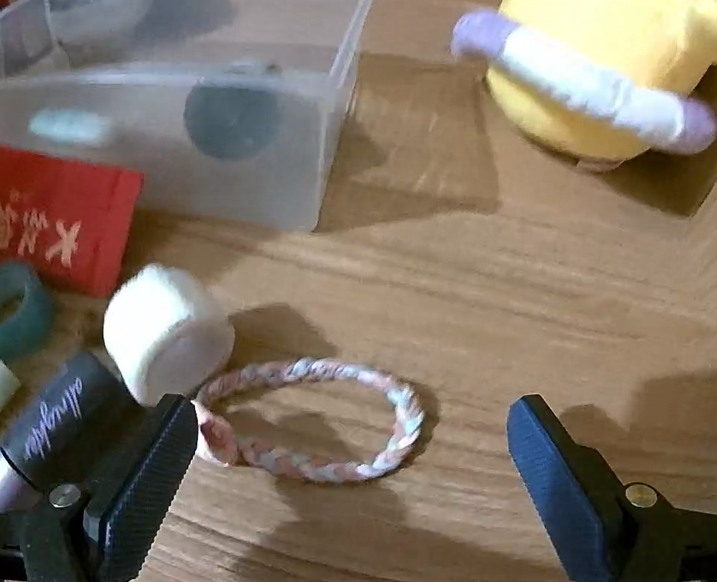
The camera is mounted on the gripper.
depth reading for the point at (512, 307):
18 cm
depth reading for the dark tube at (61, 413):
11 cm
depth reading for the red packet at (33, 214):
16 cm
